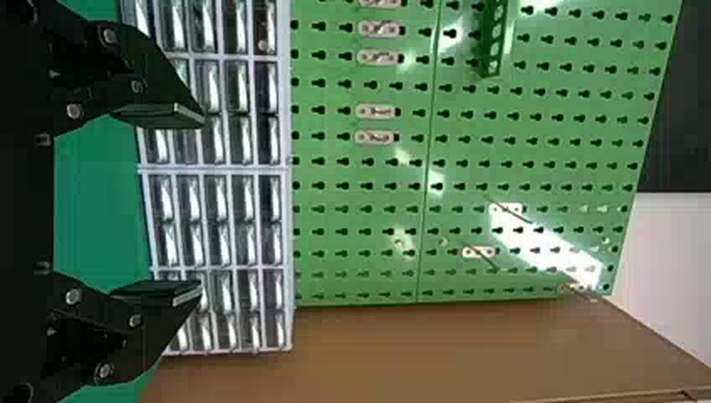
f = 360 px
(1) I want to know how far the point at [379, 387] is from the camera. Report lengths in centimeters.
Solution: It's about 66.6 cm away.
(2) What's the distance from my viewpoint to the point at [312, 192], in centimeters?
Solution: Roughly 81.6 cm.
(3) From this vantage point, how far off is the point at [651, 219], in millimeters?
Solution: About 1062 mm from the camera.
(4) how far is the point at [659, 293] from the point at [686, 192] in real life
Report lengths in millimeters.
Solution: Best guess: 334 mm.
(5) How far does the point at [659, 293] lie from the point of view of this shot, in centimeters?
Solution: That's 113.3 cm.
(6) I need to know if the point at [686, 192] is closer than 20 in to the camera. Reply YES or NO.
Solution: NO
